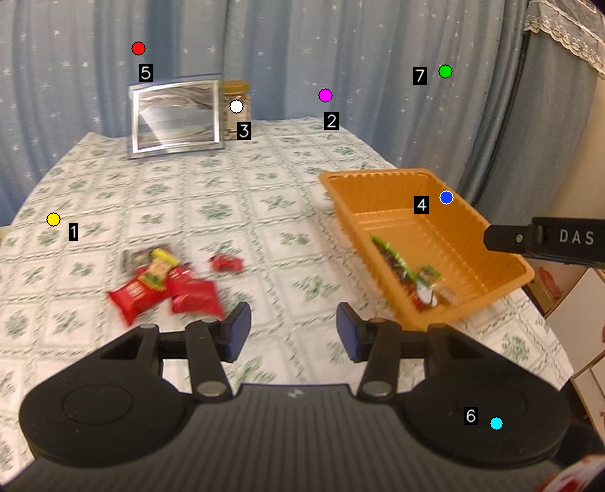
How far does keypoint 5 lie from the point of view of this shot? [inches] Approximately 21.9 in.
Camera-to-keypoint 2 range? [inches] Approximately 31.5 in.
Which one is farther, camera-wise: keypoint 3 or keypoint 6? Keypoint 3.
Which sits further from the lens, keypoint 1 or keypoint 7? Keypoint 7.
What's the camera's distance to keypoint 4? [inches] Approximately 15.8 in.
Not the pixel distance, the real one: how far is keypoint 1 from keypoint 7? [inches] Approximately 53.1 in.
